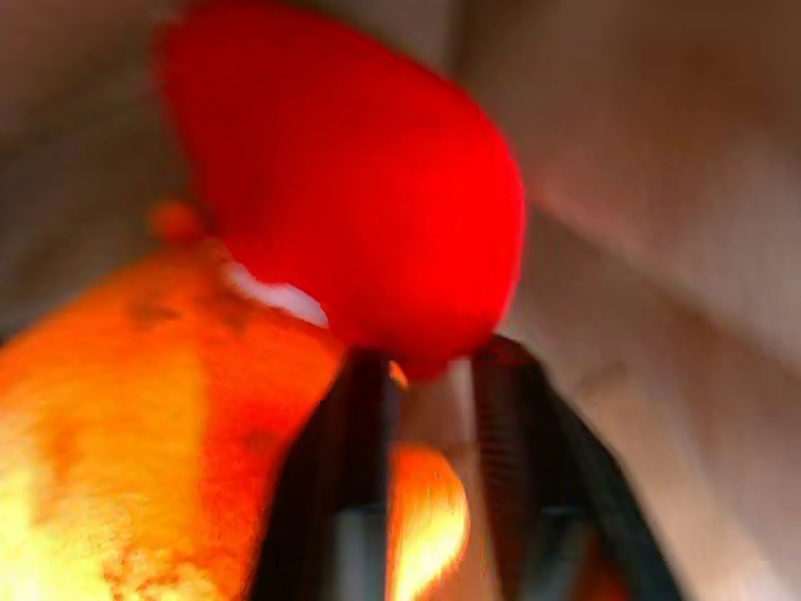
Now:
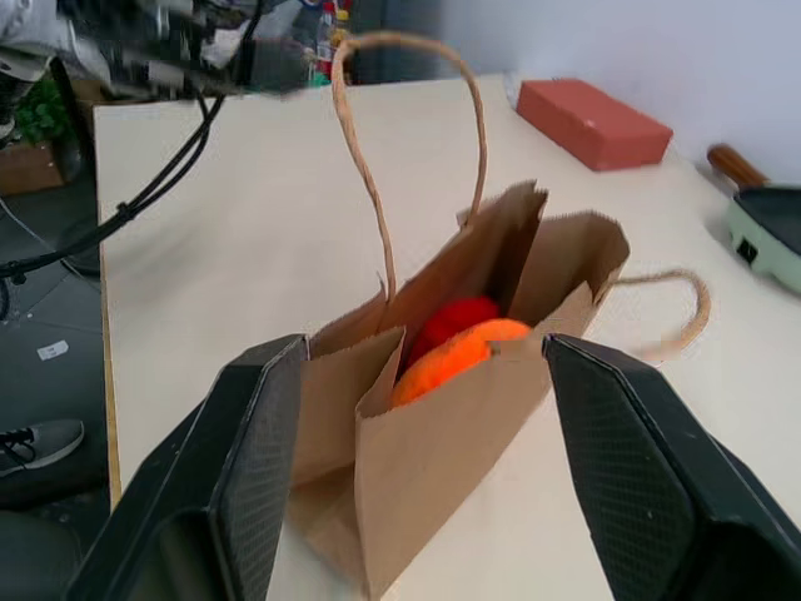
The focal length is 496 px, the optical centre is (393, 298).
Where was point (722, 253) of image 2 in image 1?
out of view
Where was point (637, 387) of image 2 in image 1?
on the gripper
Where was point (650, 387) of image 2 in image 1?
on the gripper
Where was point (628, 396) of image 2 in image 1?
on the gripper
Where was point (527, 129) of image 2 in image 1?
out of view
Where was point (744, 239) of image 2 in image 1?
out of view
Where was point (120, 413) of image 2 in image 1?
out of view
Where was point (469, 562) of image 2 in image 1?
out of view
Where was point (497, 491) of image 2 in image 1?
out of view
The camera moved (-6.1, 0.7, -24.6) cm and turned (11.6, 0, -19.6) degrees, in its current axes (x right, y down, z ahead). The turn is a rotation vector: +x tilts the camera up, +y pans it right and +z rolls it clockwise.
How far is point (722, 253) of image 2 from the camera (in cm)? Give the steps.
Match in image 1: out of view, so can't triangulate
Depth by eye ≈ 54.7 cm
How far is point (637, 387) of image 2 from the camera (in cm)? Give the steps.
Match in image 1: it moves with the camera, so can't triangulate
Depth by eye ≈ 7.3 cm
